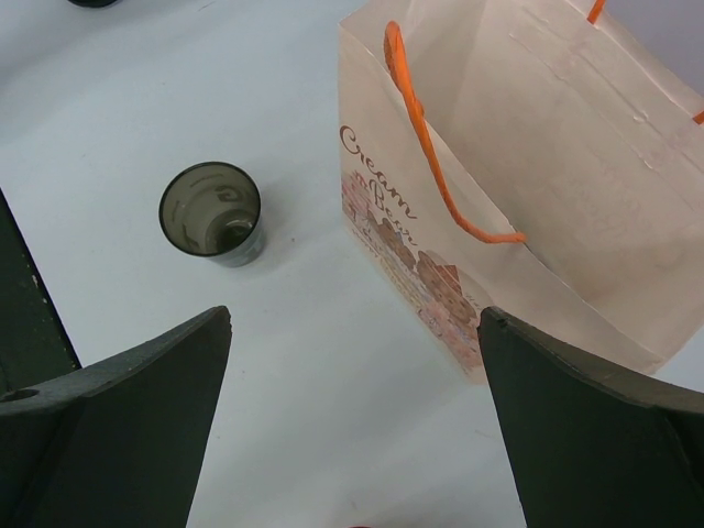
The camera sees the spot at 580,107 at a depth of 10.3 inches.
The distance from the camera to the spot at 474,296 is 10.4 inches.
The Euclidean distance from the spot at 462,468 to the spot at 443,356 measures 4.1 inches.
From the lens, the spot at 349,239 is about 18.3 inches away.
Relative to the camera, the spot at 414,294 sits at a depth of 15.3 inches.
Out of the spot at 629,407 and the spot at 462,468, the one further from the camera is the spot at 462,468.
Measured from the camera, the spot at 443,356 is 17.0 inches away.
